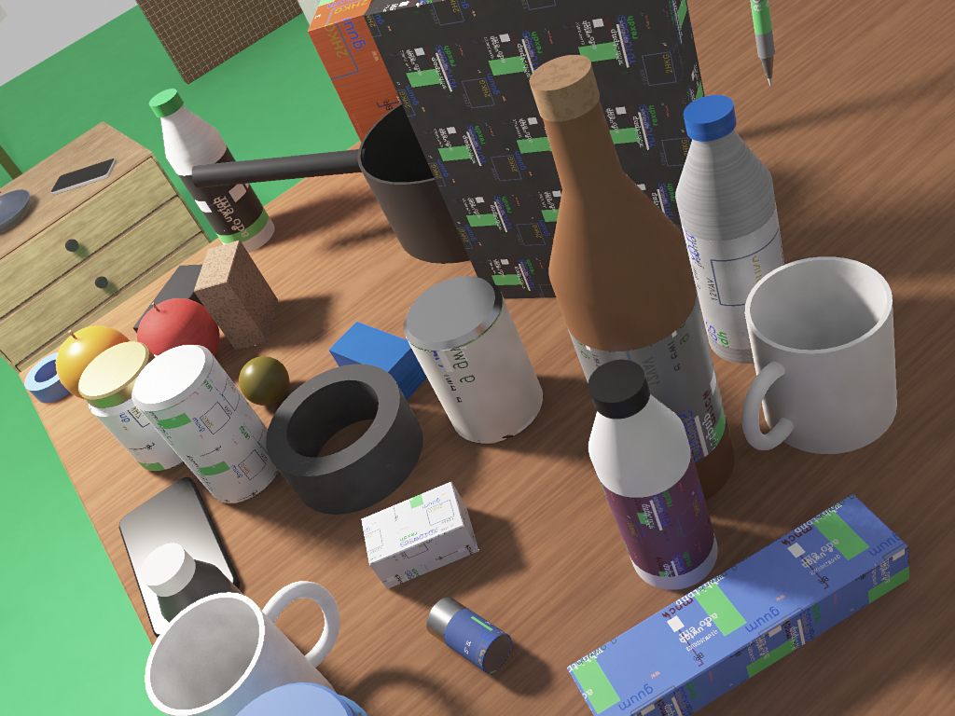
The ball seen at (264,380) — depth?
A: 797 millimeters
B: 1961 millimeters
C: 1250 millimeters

A: 797 millimeters

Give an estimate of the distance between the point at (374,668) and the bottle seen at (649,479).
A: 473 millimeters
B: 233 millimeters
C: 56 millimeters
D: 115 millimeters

B: 233 millimeters

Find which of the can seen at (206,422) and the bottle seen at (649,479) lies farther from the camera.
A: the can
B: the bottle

A: the can

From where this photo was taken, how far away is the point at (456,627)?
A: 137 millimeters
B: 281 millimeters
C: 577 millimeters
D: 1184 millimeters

C: 577 millimeters

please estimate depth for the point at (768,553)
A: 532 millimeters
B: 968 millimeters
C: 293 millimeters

A: 532 millimeters

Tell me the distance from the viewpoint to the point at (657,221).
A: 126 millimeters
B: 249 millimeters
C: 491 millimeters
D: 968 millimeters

C: 491 millimeters

